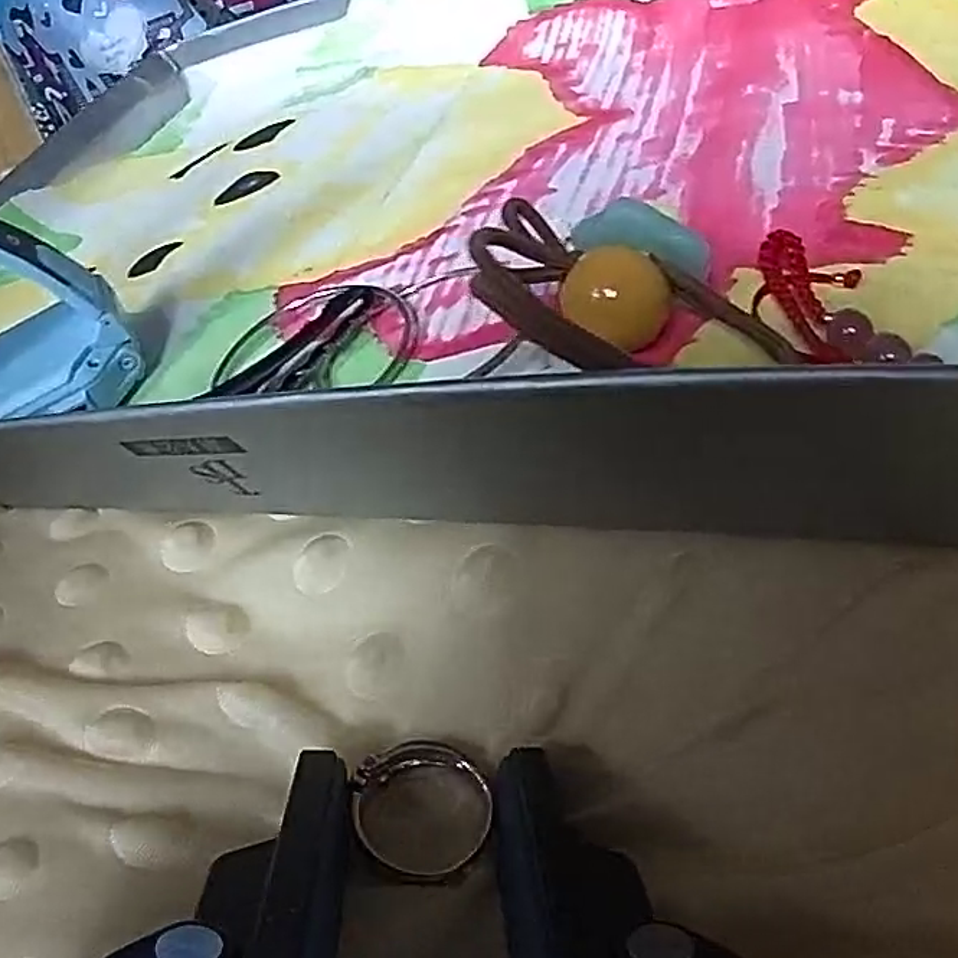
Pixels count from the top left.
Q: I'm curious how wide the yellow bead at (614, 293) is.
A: 1.8 cm
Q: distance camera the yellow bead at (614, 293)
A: 13.7 cm
